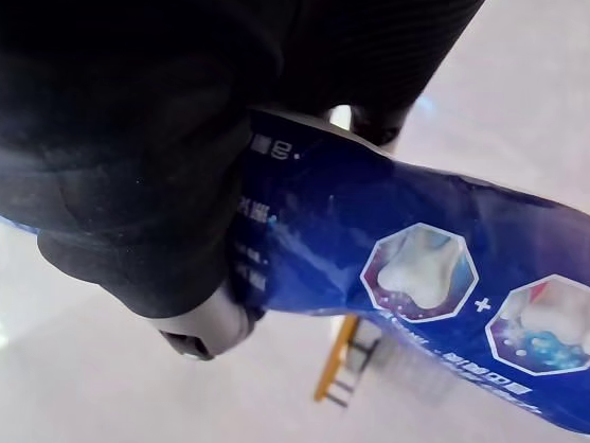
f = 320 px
Out of point column 589, row 225 and point column 351, row 127, which is closer in?
point column 589, row 225
What's the z-distance of point column 405, row 389 from the camera (inches)? Leave out the unit.
20.2
How far is point column 351, row 127 located from point column 589, row 225 (inches)? Leave out the unit.
2.7
How far back from the lens is point column 339, row 211 (inches)? Leave out the unit.
3.3
